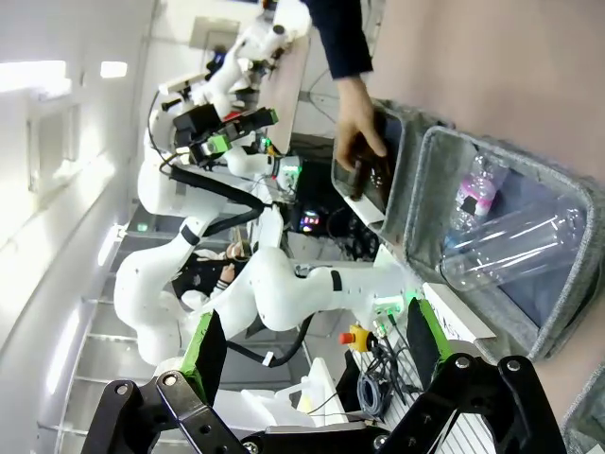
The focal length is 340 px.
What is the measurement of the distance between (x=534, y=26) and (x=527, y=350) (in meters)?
0.430

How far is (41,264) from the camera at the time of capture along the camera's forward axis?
6.330 feet

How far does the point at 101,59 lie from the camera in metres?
2.496

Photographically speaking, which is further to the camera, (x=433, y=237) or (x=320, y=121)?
(x=320, y=121)

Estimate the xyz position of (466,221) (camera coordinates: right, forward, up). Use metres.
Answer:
(0.231, 0.461, 0.017)

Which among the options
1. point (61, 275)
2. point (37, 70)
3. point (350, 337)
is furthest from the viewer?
point (61, 275)

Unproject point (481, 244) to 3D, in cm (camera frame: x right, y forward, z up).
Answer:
(24.4, 43.8, -1.5)

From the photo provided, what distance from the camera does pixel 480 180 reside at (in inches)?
17.08

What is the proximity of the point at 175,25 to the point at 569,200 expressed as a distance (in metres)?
4.351

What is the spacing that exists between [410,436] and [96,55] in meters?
3.418

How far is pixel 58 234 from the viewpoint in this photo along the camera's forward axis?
2.191 meters

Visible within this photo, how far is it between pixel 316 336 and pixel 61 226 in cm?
234.4

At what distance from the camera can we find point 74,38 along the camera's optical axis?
1.911 meters

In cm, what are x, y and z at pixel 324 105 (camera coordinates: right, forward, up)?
(9.8, 183.4, 71.6)

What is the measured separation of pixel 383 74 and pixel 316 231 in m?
1.582

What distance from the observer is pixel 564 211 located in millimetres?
322

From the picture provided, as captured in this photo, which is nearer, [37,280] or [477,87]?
[477,87]

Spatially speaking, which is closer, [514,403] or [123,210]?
[514,403]

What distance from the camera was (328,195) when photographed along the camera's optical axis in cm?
206.2

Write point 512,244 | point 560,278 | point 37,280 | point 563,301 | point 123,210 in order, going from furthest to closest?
point 123,210, point 37,280, point 512,244, point 560,278, point 563,301

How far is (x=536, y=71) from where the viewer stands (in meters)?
0.352

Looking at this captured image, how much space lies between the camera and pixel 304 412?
110.8 cm

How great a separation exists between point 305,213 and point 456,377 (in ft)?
6.850
